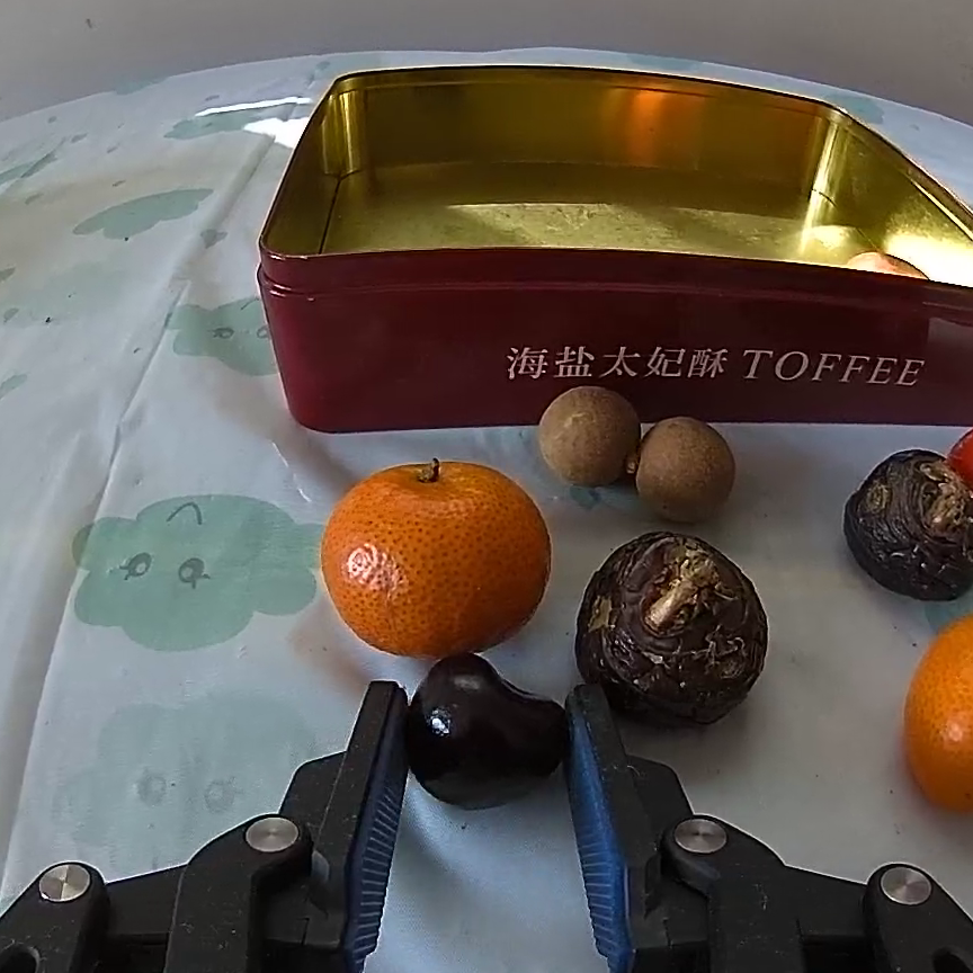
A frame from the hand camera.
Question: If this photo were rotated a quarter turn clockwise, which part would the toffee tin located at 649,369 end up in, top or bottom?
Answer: bottom

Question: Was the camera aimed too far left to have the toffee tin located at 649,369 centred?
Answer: yes

